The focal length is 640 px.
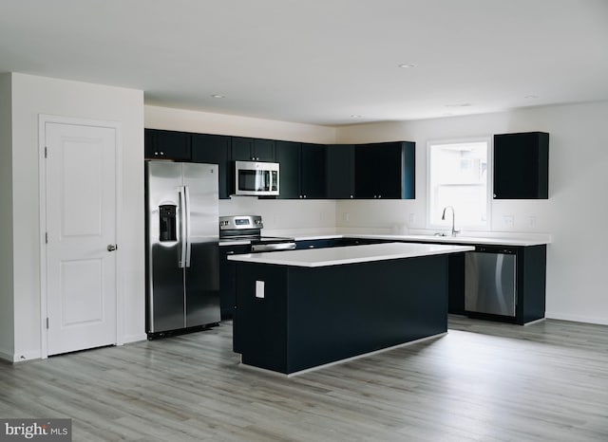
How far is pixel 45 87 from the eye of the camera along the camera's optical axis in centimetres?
556

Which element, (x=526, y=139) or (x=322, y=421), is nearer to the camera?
(x=322, y=421)

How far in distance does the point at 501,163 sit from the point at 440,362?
10.2 ft

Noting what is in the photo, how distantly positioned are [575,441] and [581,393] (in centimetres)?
104

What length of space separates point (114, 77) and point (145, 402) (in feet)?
9.30

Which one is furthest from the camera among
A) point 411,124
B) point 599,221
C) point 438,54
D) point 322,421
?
point 411,124

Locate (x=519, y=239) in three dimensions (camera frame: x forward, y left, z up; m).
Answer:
(7.65, -2.56, -0.22)

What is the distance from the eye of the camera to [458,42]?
4.38 m

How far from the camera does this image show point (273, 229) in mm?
8617

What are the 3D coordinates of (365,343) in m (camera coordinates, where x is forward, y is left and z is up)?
(5.65, -0.54, -1.08)

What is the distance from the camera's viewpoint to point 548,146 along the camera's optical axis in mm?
7438

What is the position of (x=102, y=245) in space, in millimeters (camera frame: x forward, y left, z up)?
(5965, 1875, -225)

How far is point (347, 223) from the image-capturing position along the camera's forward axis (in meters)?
9.55

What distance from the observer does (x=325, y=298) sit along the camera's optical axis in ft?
17.2

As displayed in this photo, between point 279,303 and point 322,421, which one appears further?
point 279,303

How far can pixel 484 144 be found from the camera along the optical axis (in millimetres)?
8039

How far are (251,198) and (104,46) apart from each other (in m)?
3.97

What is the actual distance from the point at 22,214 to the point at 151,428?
254cm

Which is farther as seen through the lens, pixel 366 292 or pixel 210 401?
pixel 366 292

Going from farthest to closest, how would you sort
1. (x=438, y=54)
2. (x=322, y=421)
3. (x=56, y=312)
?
(x=56, y=312), (x=438, y=54), (x=322, y=421)

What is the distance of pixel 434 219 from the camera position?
852cm

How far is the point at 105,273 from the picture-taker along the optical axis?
599cm

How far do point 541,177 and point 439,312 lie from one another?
2099 mm
